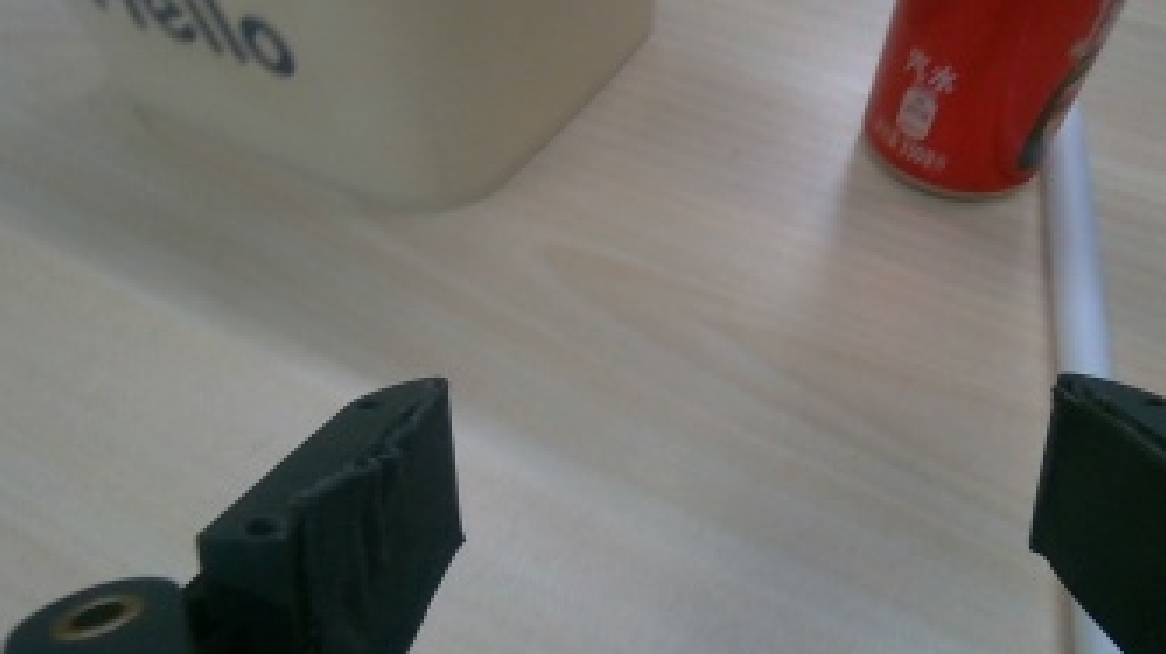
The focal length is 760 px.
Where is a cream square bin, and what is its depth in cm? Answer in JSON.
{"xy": [386, 61], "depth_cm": 17.8}
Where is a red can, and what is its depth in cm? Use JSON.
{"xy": [1006, 1], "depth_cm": 18.3}
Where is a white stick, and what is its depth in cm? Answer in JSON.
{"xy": [1083, 344], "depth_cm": 19.2}
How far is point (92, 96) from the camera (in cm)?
24.1
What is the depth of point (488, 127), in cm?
20.7
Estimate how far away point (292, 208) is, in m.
0.215
